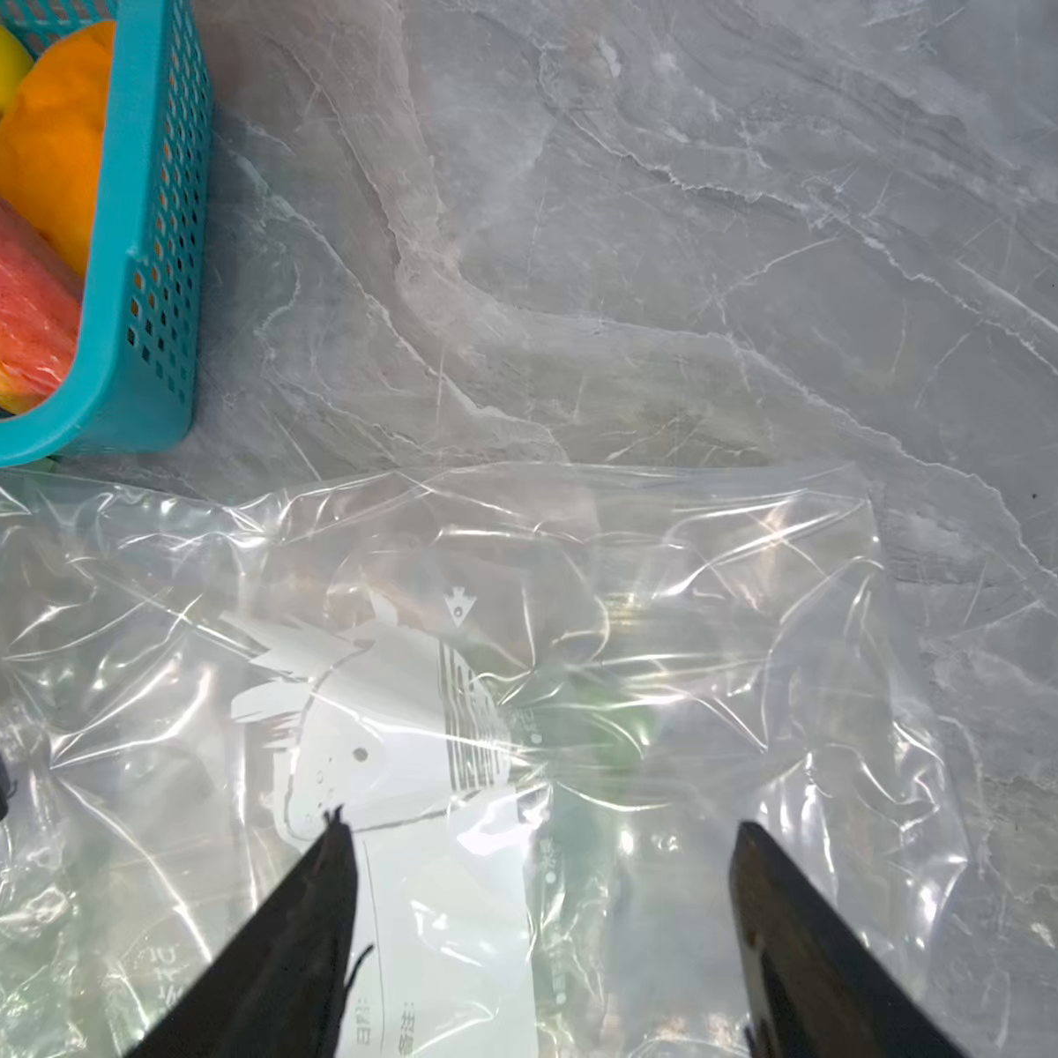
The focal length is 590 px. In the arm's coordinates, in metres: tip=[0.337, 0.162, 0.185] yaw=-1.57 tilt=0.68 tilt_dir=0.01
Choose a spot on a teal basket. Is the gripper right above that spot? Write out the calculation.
Teal basket: pixel (147, 167)
Spot straight below the gripper: (551, 731)
Error right in the picture: about -0.132 m
Error up in the picture: about 0.173 m
Picture right, in the arm's axes = (cos(yaw), sin(yaw)) = (cos(-1.57), sin(-1.57)) = (0.001, -1.000)
Picture up, in the arm's axes = (-sin(yaw), cos(yaw)) = (1.000, 0.001)
Move = error right * picture right + error up * picture up = -0.132 * (0.001, -1.000) + 0.173 * (1.000, 0.001) = (0.173, 0.132) m
New position = tip + move = (0.337, 0.162) + (0.173, 0.132) = (0.510, 0.294) m
Length of the move = sqrt(0.173^2 + 0.132^2) = 0.218 m
Lined up (within 0.02 m)? 0.218 >= 0.02, so no
